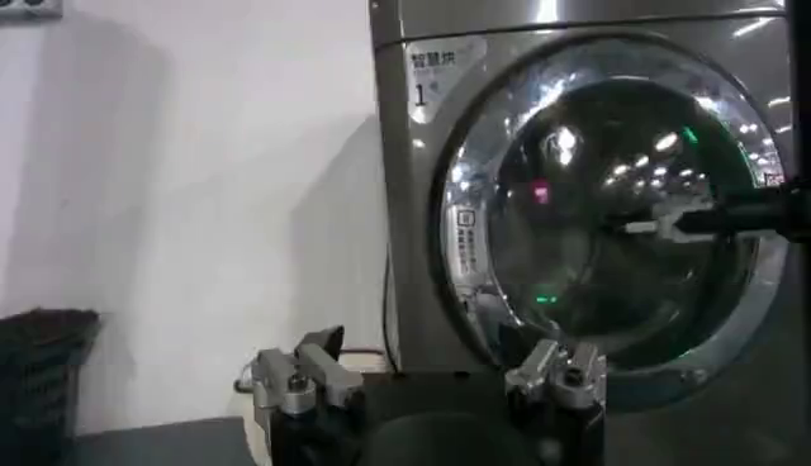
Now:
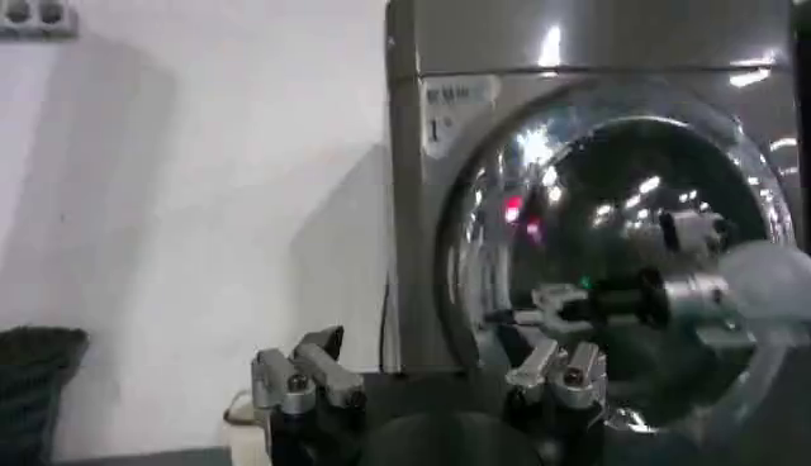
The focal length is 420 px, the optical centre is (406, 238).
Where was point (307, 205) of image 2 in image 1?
[304, 180]
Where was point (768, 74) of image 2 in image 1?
[765, 21]
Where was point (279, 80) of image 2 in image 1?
[269, 53]
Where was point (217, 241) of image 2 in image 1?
[217, 219]
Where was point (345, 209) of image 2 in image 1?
[342, 182]
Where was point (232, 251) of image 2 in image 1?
[233, 228]
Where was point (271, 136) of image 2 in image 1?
[265, 111]
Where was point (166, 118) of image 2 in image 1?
[158, 97]
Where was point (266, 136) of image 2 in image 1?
[260, 111]
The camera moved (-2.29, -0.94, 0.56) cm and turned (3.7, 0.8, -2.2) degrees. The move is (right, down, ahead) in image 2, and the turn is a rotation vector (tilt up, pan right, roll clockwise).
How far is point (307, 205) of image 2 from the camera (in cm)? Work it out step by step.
Match in image 1: (304, 180)
Lens distortion: small
Corrected for the turn = (304, 180) rotated by (-3.7, -0.8, 2.2) degrees = (300, 203)
Shift in x = 300 - 307 = -7 px, too small to triangulate
Estimated depth ≈ 136.4 cm
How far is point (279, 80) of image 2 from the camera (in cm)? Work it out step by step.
Match in image 1: (269, 53)
Lens distortion: small
Corrected for the turn = (269, 53) rotated by (-3.7, -0.8, 2.2) degrees = (273, 79)
Shift in x = 273 - 279 = -6 px, too small to triangulate
Estimated depth ≈ 138.4 cm
